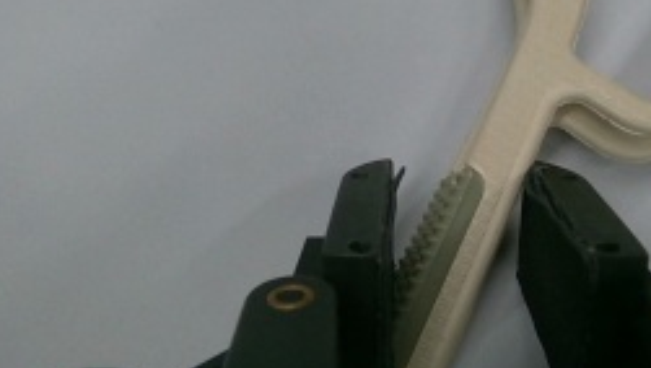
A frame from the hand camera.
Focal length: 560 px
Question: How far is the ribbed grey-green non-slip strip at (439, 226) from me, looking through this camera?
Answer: 3.5 inches.

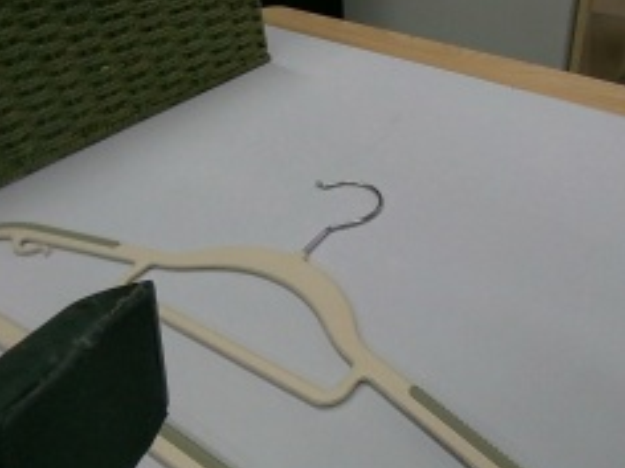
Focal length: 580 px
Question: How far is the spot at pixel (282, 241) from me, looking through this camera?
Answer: 13.4 inches.

